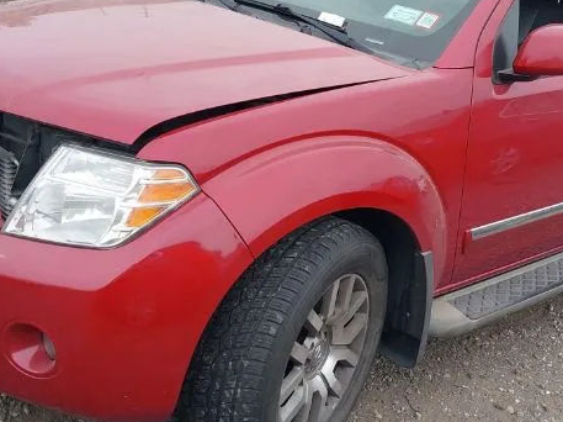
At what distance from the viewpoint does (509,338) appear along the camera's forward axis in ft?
12.4

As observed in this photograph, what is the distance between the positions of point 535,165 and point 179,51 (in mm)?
1418

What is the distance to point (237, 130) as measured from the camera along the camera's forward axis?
2.28 metres

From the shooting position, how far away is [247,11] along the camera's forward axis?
3.19m

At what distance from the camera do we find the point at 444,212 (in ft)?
9.38

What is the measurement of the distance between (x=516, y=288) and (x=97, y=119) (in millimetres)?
1845

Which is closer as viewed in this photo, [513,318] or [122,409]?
[122,409]

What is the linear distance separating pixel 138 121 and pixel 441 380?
5.93ft

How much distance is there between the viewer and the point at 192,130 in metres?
2.24

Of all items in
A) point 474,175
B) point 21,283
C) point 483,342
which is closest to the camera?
point 21,283

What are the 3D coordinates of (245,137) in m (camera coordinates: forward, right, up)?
(2.28, -0.10, 0.20)

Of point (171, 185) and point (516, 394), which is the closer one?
point (171, 185)

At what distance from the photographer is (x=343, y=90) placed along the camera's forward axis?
2.54 m

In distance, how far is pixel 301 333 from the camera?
8.57 feet

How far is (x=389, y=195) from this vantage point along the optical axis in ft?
8.46

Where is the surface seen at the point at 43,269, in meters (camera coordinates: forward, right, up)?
(2.15, -0.58, -0.14)

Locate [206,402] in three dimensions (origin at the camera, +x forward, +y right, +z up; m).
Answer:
(2.44, -0.21, -0.53)

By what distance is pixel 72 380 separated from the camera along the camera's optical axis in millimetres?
2231

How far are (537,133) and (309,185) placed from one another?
45.8 inches

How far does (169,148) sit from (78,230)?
1.01 ft

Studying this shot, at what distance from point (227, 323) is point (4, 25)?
4.19 ft

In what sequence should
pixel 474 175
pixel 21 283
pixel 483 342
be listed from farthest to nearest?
pixel 483 342
pixel 474 175
pixel 21 283

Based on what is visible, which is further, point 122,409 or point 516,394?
point 516,394
